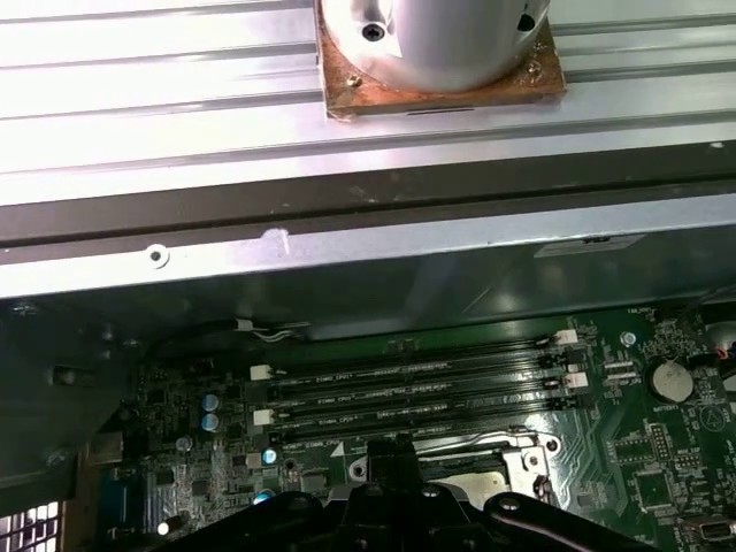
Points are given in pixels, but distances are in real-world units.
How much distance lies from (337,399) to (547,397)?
4.07 inches

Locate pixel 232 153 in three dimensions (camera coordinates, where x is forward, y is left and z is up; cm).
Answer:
(28.3, 8.3, 7.9)

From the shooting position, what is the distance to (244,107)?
0.964 feet

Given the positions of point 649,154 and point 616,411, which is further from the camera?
point 616,411

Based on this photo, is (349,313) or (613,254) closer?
(613,254)

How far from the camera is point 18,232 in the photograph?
0.087m

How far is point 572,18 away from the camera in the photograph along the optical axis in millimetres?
315

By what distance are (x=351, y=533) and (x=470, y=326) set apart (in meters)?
0.148

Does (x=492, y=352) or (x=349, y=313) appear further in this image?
(x=492, y=352)

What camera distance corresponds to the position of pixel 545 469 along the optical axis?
0.700 feet

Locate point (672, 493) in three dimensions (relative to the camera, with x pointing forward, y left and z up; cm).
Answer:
(21.6, -14.7, -10.2)

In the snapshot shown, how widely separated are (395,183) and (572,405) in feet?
0.568

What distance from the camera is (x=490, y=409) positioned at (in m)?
0.223

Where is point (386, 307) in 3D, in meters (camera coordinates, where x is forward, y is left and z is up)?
(0.185, -0.009, -0.011)

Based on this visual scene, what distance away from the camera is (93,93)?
11.56 inches

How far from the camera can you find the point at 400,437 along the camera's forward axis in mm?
219

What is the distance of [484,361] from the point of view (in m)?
0.229

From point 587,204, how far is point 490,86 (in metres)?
0.231

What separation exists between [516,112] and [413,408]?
202mm

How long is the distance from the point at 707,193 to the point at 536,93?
0.748 feet

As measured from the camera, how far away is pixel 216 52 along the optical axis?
305mm

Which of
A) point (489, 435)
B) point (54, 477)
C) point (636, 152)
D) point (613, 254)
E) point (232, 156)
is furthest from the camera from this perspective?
point (232, 156)

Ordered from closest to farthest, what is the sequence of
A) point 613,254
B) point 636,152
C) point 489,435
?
point 636,152, point 613,254, point 489,435
